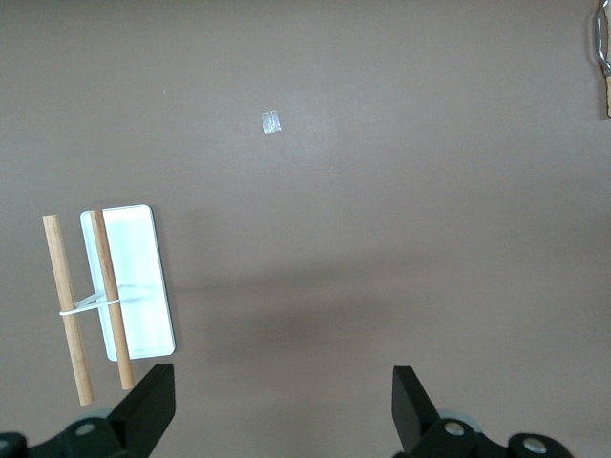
The left-right offset of the wooden rod at (x=52, y=223) with respect to the end effector is twenty-nine centimetres left.
In the pointing direction, the distance still to close between the jaws and the wooden rod at (x=52, y=223) is twenty-seven centimetres.
The up/down offset of the wooden rod at (x=52, y=223) from the tool axis, in the end effector's frame, is five centimetres up.
